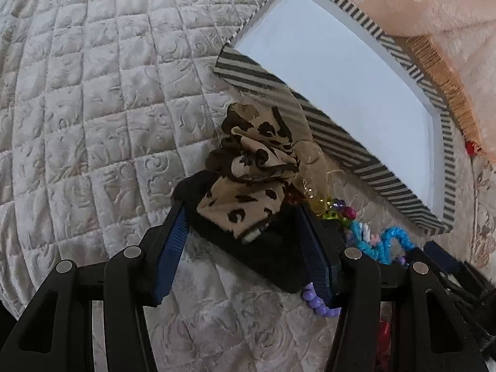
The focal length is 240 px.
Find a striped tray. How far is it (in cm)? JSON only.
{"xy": [234, 67], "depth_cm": 17.1}
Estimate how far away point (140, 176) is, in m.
0.141
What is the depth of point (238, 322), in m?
0.128
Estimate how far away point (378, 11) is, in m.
0.310
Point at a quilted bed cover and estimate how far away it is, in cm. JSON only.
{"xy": [77, 95], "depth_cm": 14.1}
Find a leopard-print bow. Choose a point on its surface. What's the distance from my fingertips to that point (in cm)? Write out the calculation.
Where the fingertips would meet: at (240, 213), depth ~ 13.1 cm
Leopard-print bow: at (256, 163), depth ~ 12.1 cm
Ahead = object depth - fingertip depth = 12.1 - 13.1 = -1.0 cm
Right of the fingertips ~ 0.8 cm
Down from the fingertips ~ -2.9 cm
Straight-line distance = sqrt(ahead**2 + right**2 + down**2) = sqrt((-1.0)**2 + 0.8**2 + (-2.9)**2) = 3.2 cm
